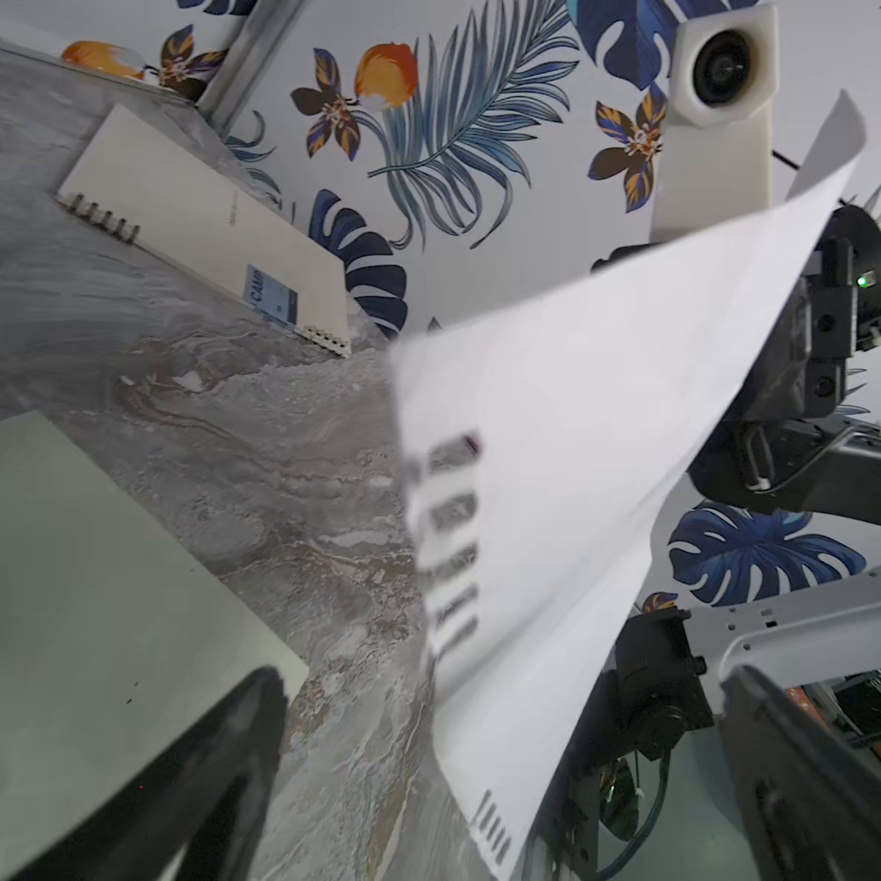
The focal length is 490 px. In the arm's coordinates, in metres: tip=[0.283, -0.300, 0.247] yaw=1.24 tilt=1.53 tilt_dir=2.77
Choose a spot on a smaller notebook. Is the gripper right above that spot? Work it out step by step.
Smaller notebook: at (4, 609)
Going straight down, the gripper lands: below the image
Gap right in the image ≈ -0.095 m
Gap up in the image ≈ 0.096 m
Image right, in the arm's axes = (cos(yaw), sin(yaw)) = (cos(1.24), sin(1.24)) = (0.325, 0.946)
Image up, in the arm's axes = (-sin(yaw), cos(yaw)) = (-0.946, 0.325)
Move = gap right × image right + gap up × image up = -0.095 × (0.325, 0.946) + 0.096 × (-0.946, 0.325) = (-0.122, -0.059) m
Goal = tip + move = (0.283, -0.300) + (-0.122, -0.059) = (0.161, -0.359) m
Distance to move = √((-0.122)² + (-0.059)²) = 0.136 m
Lined up (within 0.02 m)? 0.136 ≥ 0.02, so no
